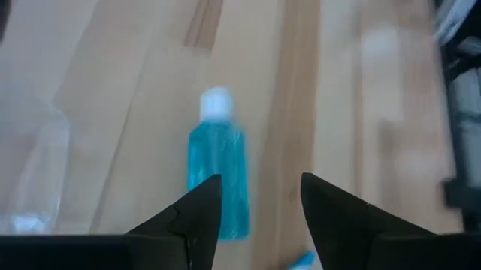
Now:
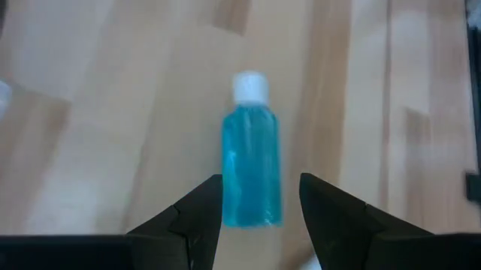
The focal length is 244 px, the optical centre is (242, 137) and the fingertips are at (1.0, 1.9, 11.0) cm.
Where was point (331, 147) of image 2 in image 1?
[301, 159]
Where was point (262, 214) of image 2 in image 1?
[229, 229]
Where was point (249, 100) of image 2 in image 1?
[214, 115]
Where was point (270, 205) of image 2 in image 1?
[235, 217]
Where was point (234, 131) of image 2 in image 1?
[197, 145]
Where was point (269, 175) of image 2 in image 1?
[235, 189]
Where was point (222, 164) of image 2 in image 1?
[189, 177]
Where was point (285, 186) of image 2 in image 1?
[251, 199]
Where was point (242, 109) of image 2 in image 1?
[206, 124]
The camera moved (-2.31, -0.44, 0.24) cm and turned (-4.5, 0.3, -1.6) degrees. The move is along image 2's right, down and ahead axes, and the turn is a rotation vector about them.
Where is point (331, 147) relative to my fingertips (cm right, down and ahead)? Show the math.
In image 1: (301, 159)
Lens distortion: small
Without the rotation = (301, 159) rotated by (4.5, -0.3, 1.6) degrees = (299, 141)
Disparity in x = 299 − 331 = -32 px
Pixels from centre = 299 − 242 = 57 px
Depth = (focal length × move right − pixels from centre × move ahead) / disparity = (244 × (-2.31) − 57 × 0.24) / (-32) = (-563.64 − 13.68) / (-32) = -577.32 / (-32) = 18.0 cm
Right of the camera = (x − centre x) × depth / focal length = (331 − 242) × 18.0 / 244 = 6.6 cm
Down from the camera = (y − centre y) × depth / focal length = (147 − 137) × 18.0 / 244 = 0.7 cm
From the fingertips = (right, down, depth) − fingertips = (6.6, 0.7, 18.0) − (1.0, 1.9, 11.0) = (5.6, -1.2, 7.0) cm
Would the fingertips close on that exact spot? no
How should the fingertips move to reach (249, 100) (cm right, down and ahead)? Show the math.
In image 1: (214, 115)
Lens distortion: small
Without the rotation = (214, 115) rotated by (4.5, -0.3, 1.6) degrees = (213, 95)
Disparity in x = 213 − 249 = -36 px
Pixels from centre = 213 − 242 = -29 px
Depth = (focal length × move right − pixels from centre × move ahead) / disparity = (244 × (-2.31) − (-29) × 0.24) / (-36) = (-563.64 − (-6.96)) / (-36) = -556.68 / (-36) = 15.5 cm
Right of the camera = (x − centre x) × depth / focal length = (249 − 242) × 15.5 / 244 = 0.4 cm
Down from the camera = (y − centre y) × depth / focal length = (100 − 137) × 15.5 / 244 = -2.4 cm
From the fingertips = (right, down, depth) − fingertips = (0.4, -2.4, 15.5) − (1.0, 1.9, 11.0) = (-0.6, -4.3, 4.5) cm
Would the fingertips close on that exact spot? no
